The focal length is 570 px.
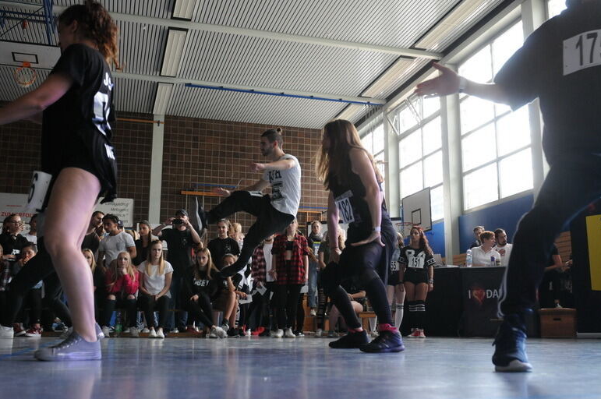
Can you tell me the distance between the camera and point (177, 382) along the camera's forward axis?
1637 mm

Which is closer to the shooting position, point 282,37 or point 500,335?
point 500,335

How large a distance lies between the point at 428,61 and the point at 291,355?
483 inches

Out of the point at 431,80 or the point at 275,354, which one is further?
the point at 275,354

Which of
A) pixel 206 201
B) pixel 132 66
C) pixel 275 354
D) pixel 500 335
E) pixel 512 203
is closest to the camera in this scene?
pixel 500 335

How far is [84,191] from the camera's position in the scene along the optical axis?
7.96ft

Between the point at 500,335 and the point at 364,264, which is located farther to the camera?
the point at 364,264

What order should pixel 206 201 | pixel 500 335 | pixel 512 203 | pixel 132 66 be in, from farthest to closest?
pixel 206 201, pixel 132 66, pixel 512 203, pixel 500 335

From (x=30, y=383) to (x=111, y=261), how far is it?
6.32 m

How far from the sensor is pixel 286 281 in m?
7.09

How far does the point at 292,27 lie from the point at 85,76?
33.5ft

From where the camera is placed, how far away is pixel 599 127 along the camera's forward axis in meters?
2.00

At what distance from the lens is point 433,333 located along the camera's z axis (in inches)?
337

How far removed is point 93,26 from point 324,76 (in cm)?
1221

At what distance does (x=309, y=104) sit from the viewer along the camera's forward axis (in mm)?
16503

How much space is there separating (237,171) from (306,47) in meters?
5.46

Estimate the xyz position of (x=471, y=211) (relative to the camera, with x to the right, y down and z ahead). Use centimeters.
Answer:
(374, 26, 1255)

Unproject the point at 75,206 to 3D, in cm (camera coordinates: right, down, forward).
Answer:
(-93, 3, 237)

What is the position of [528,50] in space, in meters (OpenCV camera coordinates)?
(0.90, -0.59, 2.26)

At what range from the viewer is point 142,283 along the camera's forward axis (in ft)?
23.8

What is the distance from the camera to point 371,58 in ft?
44.6

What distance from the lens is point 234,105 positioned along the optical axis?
1656cm

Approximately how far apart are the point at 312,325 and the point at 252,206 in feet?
19.2
